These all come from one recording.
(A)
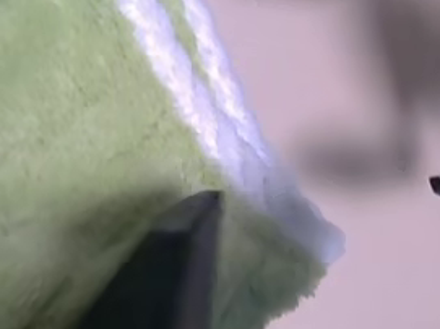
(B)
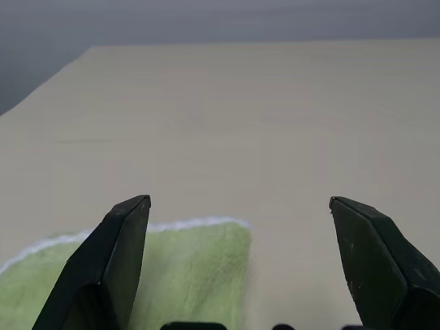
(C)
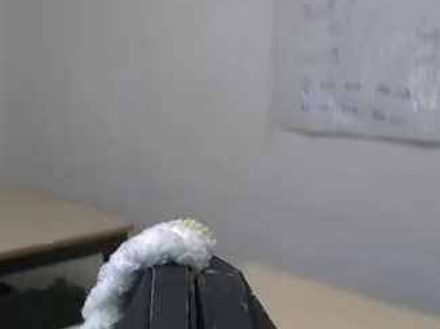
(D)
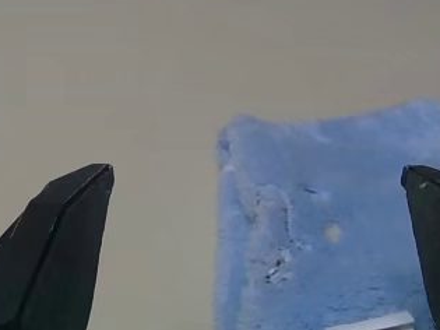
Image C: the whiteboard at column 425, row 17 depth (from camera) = 120.4 centimeters.
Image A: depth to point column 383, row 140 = 28.1 centimeters.
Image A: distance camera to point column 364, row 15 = 29.5 centimeters.
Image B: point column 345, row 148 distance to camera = 37.5 centimeters.
